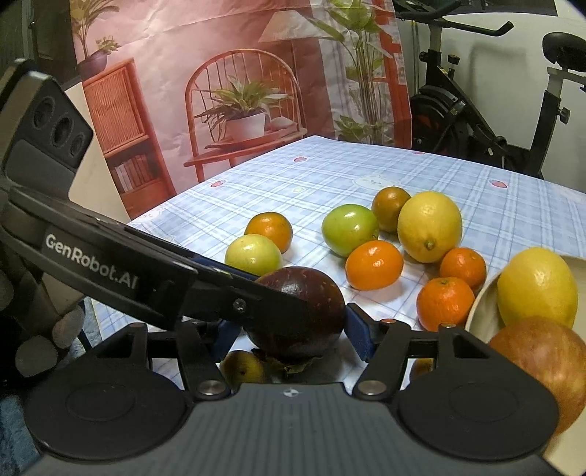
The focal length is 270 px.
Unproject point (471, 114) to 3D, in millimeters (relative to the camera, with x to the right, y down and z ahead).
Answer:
(692, -494, 794)

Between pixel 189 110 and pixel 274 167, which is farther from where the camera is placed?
pixel 189 110

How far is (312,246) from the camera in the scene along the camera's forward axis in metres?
0.256

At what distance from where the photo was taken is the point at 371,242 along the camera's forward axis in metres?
0.192

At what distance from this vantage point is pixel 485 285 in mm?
138

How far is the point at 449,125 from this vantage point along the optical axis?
88.5cm

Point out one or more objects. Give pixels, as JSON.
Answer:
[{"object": "small yellowish fruit", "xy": [243, 367]}]

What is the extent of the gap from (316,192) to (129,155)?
738mm

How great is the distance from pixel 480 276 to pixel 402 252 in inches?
3.12

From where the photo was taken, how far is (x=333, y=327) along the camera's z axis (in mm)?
121

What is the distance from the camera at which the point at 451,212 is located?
0.581ft

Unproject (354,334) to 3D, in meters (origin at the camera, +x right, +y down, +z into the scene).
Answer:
(0.028, 0.040, 0.114)

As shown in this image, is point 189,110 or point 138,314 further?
point 189,110

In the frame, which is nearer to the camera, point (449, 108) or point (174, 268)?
point (174, 268)

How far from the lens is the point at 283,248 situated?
0.236 m

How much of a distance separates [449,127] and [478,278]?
103.4cm

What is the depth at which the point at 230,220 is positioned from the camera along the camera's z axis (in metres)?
0.332

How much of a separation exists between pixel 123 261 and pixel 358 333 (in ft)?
0.305
